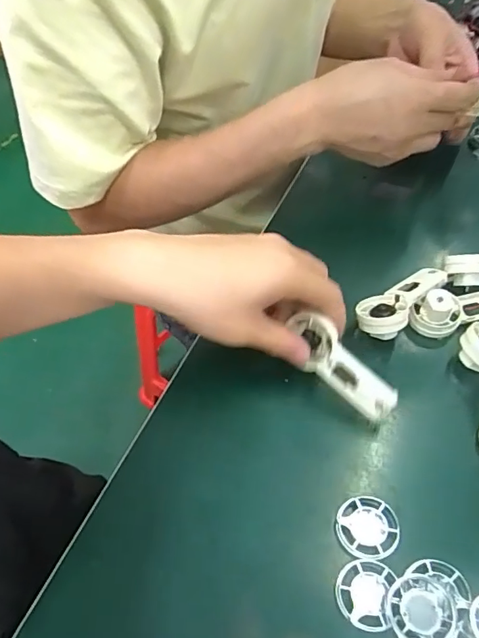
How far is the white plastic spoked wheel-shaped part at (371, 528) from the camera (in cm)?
32.1
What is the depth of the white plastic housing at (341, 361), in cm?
35.3
